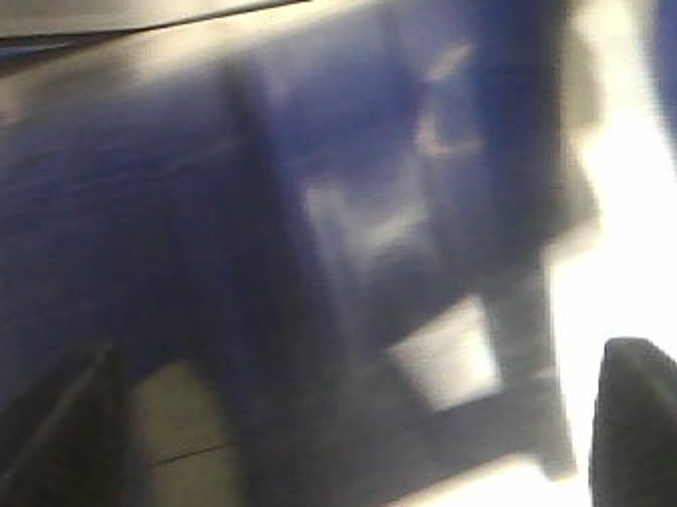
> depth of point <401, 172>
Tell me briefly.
In this image, the depth of point <401, 172> is roughly 53.4 cm.
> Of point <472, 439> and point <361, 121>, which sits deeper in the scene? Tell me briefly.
Between point <472, 439> and point <361, 121>, the more distant from the lens is point <361, 121>.
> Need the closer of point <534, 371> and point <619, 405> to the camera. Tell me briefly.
Of point <619, 405> and point <534, 371>, the one nearer the lens is point <619, 405>.
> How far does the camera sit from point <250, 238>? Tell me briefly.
Looking through the camera, point <250, 238> is about 49.7 cm away.
